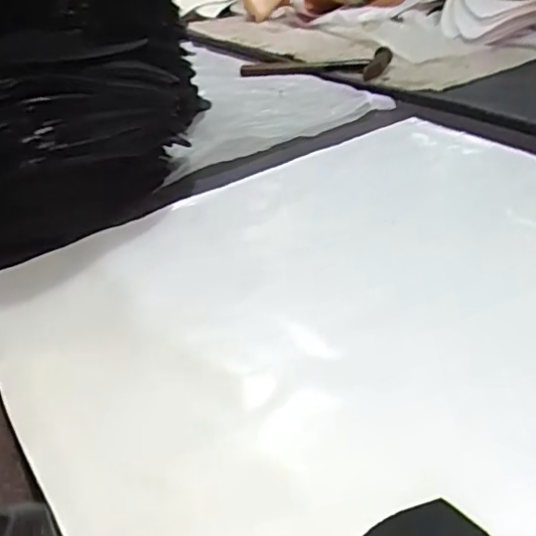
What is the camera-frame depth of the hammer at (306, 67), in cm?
77.7
